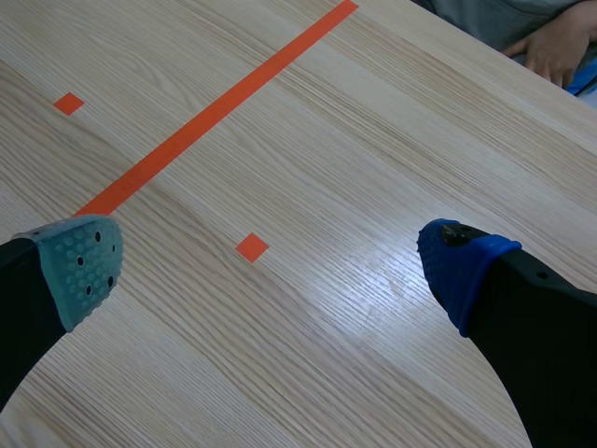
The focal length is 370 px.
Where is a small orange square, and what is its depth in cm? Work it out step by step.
Pixel: (252, 246)
Edge pixels: (243, 255), (260, 239)
Size in pixels = sqrt((260 - 243)**2 + (255 - 239)**2) = 23 px
Physical size ~ 1.9 cm
Depth = focal length * physical size / size in pixels = 370 * 1.9 / 23 = 30.6 cm
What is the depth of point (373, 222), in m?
0.326
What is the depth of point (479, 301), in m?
0.090
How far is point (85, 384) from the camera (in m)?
0.241
